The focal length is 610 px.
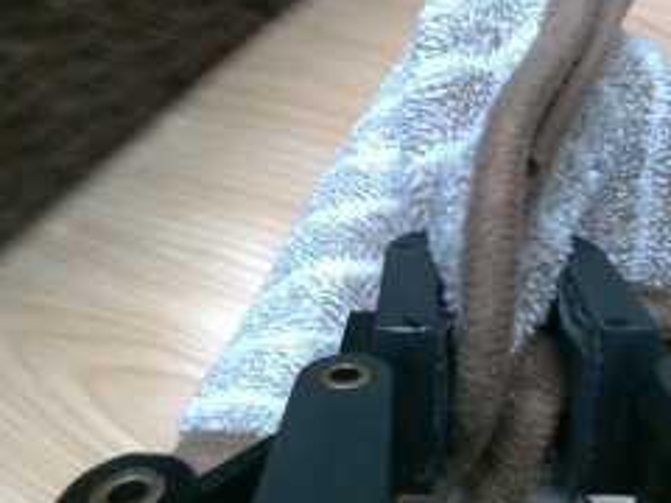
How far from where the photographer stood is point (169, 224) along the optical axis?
22.7 cm

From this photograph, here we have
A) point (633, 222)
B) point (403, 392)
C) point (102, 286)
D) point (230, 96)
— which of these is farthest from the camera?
point (230, 96)

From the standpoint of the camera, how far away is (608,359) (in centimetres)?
7.1

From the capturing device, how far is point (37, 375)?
0.674 feet

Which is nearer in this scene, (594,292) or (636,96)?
(594,292)

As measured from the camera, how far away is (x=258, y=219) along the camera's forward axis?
8.75 inches

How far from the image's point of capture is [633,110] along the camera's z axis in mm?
107

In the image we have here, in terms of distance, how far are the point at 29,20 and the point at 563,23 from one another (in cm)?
17.2

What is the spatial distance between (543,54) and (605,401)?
0.174 ft

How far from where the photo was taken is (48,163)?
23.1 cm

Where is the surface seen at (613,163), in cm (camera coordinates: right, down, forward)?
(5.0, -1.6, 10.3)

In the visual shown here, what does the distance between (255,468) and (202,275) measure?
15.0 cm

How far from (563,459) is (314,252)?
0.205ft

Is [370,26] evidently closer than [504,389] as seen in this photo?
No

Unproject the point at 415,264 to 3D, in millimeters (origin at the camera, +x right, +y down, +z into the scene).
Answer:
(12, 2, 91)

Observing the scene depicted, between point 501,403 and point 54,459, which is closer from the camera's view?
point 501,403

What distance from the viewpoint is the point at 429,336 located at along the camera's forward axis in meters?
0.075

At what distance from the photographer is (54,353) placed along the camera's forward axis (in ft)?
0.684

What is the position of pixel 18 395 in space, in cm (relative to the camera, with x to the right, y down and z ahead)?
(-9.5, 4.4, 20.3)

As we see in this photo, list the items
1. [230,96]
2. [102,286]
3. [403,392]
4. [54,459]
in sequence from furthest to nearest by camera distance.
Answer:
[230,96], [102,286], [54,459], [403,392]

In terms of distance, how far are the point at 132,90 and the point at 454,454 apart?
0.203 meters

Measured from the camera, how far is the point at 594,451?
7.4 centimetres
